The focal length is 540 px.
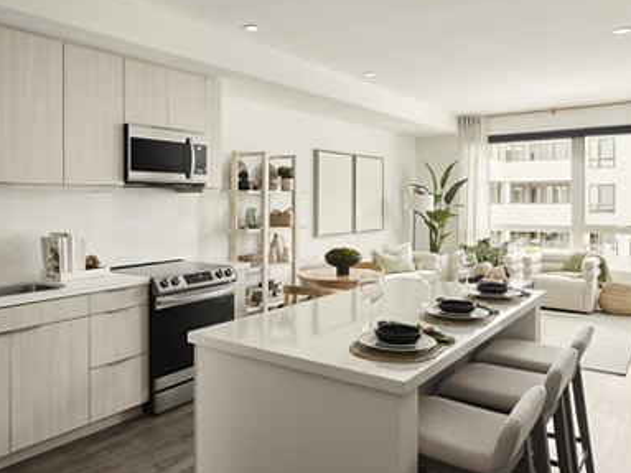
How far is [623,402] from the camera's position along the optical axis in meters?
3.57

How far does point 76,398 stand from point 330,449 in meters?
2.04

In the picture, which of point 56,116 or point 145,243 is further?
point 145,243

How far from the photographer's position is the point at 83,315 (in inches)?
123

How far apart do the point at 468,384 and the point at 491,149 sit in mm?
6361

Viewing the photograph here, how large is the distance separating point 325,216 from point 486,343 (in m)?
3.78

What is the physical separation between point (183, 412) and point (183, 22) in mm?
2639

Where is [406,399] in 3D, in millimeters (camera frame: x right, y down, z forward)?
(256, 459, 1499)

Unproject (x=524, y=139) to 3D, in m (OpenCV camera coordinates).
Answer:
(2.92, -1.35, 7.44)

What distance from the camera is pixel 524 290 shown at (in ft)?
9.07

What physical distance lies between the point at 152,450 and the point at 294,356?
5.78 ft

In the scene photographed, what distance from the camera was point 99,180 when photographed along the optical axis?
3540mm

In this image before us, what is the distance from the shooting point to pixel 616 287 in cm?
636

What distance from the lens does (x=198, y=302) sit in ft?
12.3

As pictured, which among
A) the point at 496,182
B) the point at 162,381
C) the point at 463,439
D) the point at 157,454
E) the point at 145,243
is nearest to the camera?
the point at 463,439

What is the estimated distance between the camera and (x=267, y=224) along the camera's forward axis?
4.82 meters

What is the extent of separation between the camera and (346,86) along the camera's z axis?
5391mm

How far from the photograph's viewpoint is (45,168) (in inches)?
127

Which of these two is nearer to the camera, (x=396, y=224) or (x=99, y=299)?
(x=99, y=299)

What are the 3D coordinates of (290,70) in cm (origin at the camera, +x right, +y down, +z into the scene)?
(-21, -143, 465)

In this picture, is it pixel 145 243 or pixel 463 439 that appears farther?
pixel 145 243

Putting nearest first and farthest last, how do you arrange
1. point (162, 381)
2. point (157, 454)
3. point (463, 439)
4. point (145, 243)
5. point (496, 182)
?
1. point (463, 439)
2. point (157, 454)
3. point (162, 381)
4. point (145, 243)
5. point (496, 182)

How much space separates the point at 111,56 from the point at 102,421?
91.4 inches
